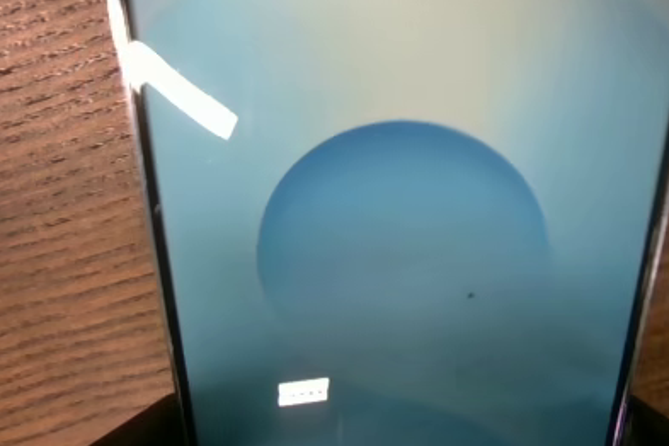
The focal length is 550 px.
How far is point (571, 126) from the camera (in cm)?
6.9
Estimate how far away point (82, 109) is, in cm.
7.9
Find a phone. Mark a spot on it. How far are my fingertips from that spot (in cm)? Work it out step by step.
Where the fingertips would meet: pixel (397, 421), depth: about 9.5 cm
Phone: pixel (411, 77), depth: about 6.7 cm
Forward = object depth - fingertip depth = 6.7 - 9.5 = -2.8 cm
Right of the fingertips: about 0.2 cm
Down from the fingertips: about -5.2 cm
Total distance = sqrt(forward^2 + right^2 + down^2) = sqrt((-2.8)^2 + 0.2^2 + (-5.2)^2) = 5.9 cm
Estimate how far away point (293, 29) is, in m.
0.065
